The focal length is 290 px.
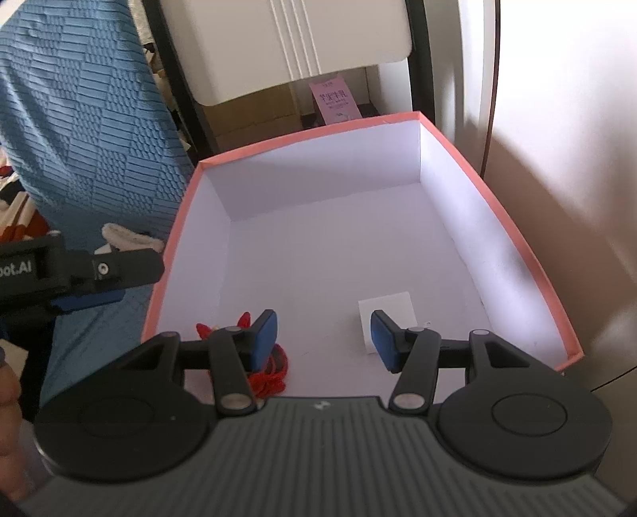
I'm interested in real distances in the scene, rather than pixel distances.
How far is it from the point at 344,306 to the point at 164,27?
0.42 metres

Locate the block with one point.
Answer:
[392, 314]

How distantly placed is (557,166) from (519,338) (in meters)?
0.19

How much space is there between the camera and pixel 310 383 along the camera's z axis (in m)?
0.27

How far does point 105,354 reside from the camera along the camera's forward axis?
0.33m

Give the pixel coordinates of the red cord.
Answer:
(270,378)

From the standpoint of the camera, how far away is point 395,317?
0.866 ft

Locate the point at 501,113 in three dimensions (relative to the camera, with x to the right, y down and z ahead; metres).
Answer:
(0.239, -0.176, 0.313)

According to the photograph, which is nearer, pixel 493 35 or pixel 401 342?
pixel 401 342

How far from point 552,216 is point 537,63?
0.584 ft

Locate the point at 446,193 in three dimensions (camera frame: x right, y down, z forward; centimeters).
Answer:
(14.9, -6.2, 33.3)

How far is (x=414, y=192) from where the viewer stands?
0.42m

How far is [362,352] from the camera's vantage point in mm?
278

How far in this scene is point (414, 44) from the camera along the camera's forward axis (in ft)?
1.04

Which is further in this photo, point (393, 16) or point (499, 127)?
point (499, 127)

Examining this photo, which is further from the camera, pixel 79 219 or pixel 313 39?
pixel 79 219

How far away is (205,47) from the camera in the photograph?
0.29 metres

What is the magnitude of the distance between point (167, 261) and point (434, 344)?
25.4 cm

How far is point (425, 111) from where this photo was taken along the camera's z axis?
38.9 centimetres
